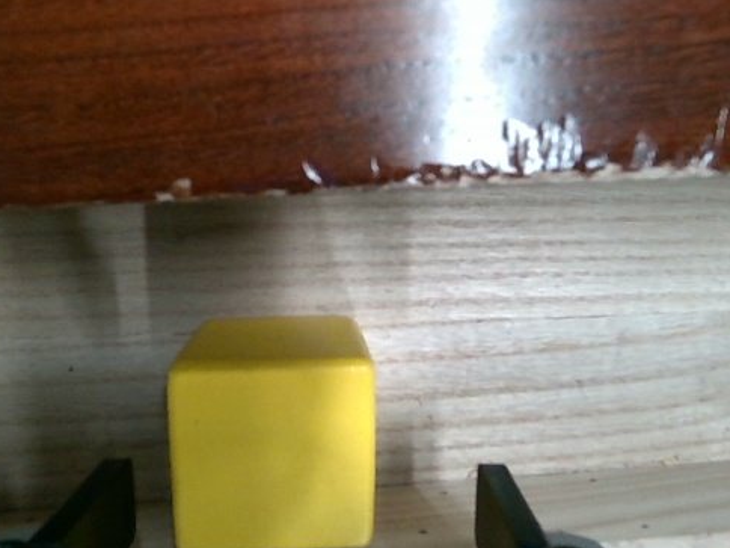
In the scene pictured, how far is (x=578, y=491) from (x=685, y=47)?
0.475 ft

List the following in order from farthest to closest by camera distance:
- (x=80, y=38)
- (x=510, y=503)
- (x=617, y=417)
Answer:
(x=617, y=417), (x=510, y=503), (x=80, y=38)

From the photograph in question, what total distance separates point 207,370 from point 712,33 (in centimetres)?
12.2

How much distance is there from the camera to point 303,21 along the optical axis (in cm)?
9.2

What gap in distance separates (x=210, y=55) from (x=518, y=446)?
164 mm

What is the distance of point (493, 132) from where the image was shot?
9.7 cm

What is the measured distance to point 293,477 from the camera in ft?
0.472

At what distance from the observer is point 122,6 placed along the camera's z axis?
0.089 m

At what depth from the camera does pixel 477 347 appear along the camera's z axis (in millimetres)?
196

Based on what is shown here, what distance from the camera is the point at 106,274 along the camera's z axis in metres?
0.180

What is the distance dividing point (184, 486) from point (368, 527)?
47 mm

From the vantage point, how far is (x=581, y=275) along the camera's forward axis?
0.196 metres

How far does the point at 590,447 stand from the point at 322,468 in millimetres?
108

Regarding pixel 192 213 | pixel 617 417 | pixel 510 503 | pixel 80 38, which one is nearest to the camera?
pixel 80 38

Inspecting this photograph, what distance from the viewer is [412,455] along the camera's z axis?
198 mm

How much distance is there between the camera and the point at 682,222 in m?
0.198

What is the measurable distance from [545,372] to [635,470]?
0.048m

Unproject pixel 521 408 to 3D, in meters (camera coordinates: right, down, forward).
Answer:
(0.053, 0.046, 0.200)

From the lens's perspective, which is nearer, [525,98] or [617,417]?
[525,98]

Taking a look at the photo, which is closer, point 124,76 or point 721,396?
point 124,76

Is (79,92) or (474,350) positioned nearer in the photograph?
(79,92)

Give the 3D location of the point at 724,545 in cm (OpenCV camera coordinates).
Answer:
(10.3, 7.8, 17.0)

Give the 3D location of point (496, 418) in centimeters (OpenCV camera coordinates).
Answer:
(4.5, 4.9, 20.0)
